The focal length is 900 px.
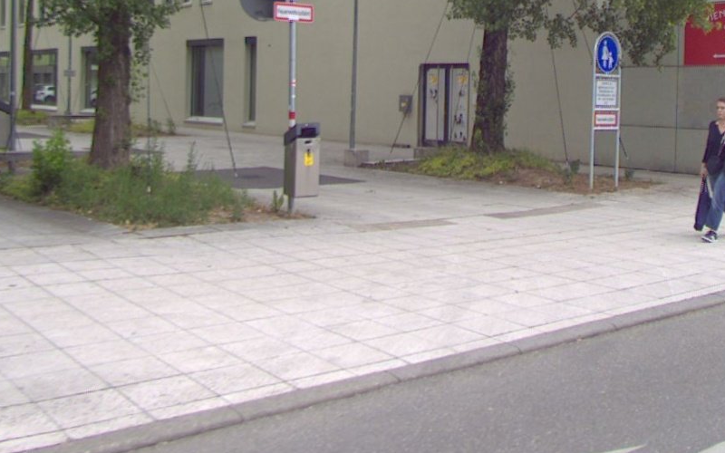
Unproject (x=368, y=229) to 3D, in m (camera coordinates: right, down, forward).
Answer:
(0.07, 0.03, 10.29)

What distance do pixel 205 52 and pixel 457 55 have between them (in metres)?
13.8

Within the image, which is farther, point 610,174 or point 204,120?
point 204,120

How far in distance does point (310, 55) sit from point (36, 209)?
1801 cm

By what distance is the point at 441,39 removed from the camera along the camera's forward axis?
76.8 feet

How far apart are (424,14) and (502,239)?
49.8ft

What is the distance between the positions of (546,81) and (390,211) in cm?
1031

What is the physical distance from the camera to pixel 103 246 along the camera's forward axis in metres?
8.40

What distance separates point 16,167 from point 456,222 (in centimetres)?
667

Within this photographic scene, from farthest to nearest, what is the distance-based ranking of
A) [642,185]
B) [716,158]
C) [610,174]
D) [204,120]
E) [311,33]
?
[204,120], [311,33], [610,174], [642,185], [716,158]

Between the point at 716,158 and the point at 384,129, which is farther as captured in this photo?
the point at 384,129

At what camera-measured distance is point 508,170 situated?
16.0m

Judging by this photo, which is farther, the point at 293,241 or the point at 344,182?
the point at 344,182

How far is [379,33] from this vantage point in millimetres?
25382

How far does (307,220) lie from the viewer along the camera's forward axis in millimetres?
10553

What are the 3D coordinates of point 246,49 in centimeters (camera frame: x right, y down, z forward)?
(-403, -593, 3108)

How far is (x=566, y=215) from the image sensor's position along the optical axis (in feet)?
39.3

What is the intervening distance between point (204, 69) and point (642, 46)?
21.8m

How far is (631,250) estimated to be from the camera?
30.4 feet

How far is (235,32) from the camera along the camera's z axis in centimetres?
3152

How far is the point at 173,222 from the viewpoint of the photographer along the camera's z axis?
33.0ft

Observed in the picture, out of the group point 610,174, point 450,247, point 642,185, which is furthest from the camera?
point 610,174

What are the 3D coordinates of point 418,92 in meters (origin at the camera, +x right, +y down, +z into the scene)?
(1.53, -3.50, 24.27)
